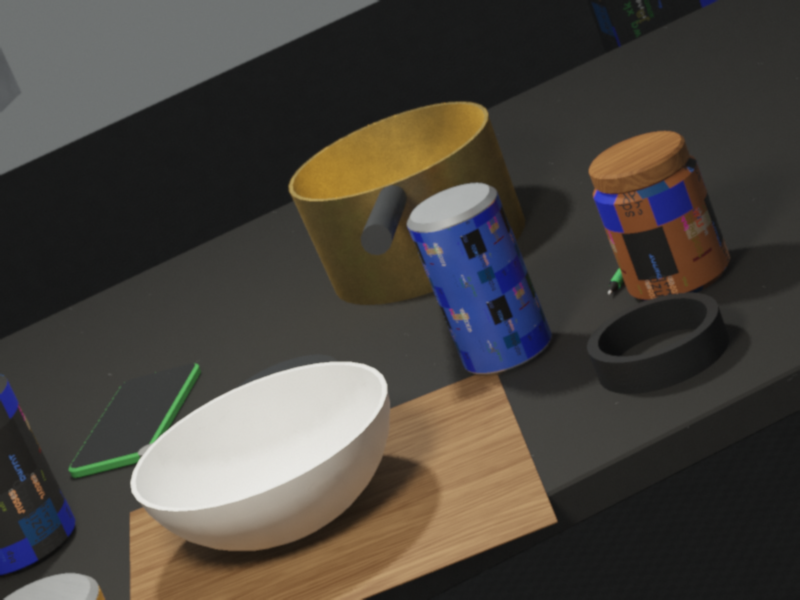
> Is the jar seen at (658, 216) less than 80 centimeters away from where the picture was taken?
no
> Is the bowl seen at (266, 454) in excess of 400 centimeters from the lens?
no
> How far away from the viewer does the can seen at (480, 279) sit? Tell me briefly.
It's 157 centimeters away.
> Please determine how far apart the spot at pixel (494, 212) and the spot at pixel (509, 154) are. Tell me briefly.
It comes to 45 centimeters.
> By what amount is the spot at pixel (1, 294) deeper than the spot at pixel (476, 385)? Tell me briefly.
Close to 348 centimeters.
